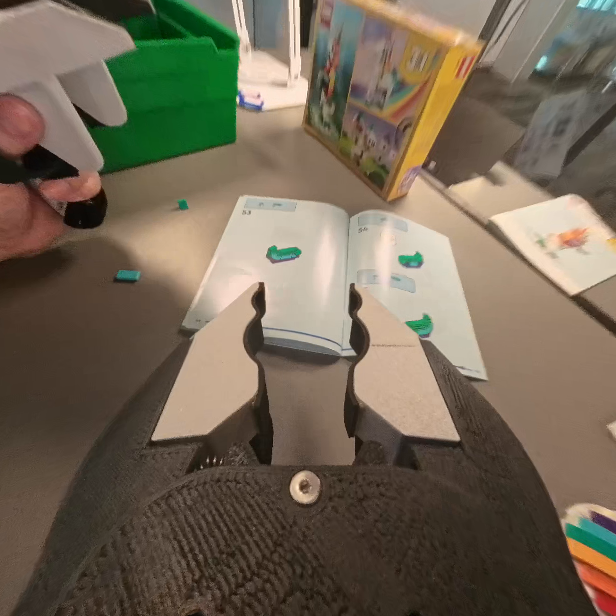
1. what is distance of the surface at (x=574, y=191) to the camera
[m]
2.087 meters
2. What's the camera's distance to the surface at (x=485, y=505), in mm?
51 millimeters
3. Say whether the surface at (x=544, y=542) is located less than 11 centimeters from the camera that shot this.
yes
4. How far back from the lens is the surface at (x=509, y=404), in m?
0.204 meters
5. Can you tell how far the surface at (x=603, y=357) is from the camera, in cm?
24.2 centimeters
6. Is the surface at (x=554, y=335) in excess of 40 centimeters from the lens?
no
